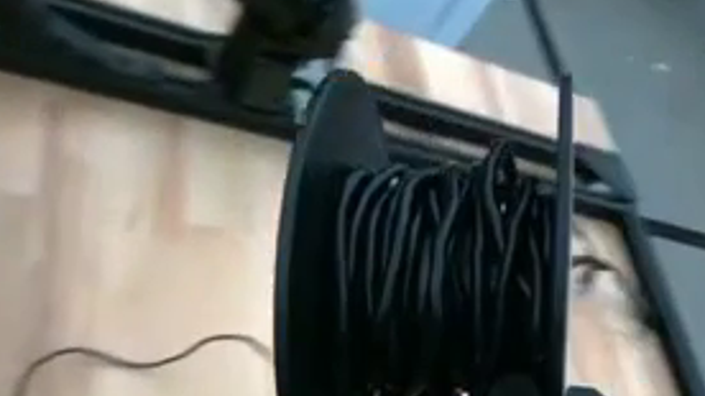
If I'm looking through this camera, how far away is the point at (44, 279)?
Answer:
48.0 centimeters, roughly.
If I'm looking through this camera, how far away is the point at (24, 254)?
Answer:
48.6 centimeters, roughly.
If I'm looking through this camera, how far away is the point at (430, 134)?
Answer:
70.9 centimeters, roughly.
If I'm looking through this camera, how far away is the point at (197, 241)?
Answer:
54.1 centimeters, roughly.
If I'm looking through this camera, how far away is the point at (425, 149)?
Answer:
68.2 centimeters, roughly.
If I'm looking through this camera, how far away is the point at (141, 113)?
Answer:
59.3 centimeters, roughly.
